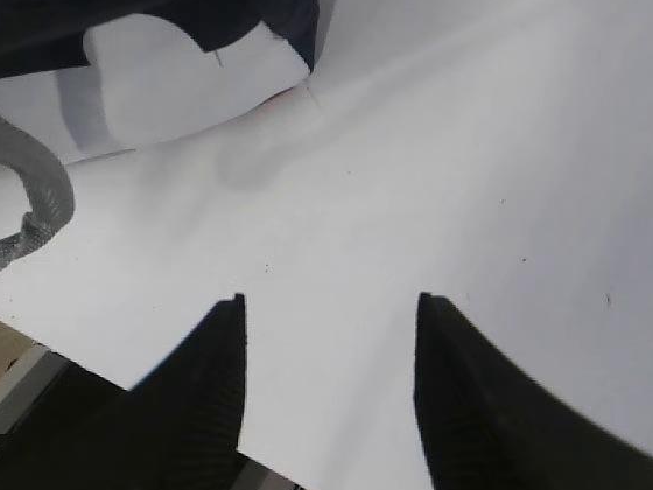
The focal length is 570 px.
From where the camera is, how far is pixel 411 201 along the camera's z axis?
31.3 cm

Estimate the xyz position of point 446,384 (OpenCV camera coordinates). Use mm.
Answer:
(20, 23, 97)

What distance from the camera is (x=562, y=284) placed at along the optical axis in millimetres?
310

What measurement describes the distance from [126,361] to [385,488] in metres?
0.167

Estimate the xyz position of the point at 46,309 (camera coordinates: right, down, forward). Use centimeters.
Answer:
(-16.5, 3.8, 34.3)

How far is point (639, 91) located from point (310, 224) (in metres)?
0.186

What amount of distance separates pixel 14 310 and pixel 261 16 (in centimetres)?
24.0

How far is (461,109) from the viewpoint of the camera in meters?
0.304

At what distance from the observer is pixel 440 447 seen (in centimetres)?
10.3

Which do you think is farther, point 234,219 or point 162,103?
point 234,219

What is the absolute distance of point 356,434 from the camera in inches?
13.13

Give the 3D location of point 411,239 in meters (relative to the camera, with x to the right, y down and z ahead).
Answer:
(0.047, -0.003, 0.316)

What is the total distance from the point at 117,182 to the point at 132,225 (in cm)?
2.6

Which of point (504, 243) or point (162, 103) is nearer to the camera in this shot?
point (162, 103)

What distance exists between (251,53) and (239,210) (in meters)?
0.108

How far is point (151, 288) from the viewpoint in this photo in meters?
0.335

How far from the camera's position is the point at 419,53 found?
0.991 ft

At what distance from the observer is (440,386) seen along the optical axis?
0.100 meters

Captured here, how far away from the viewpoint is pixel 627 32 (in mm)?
290

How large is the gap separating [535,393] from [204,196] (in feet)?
0.872
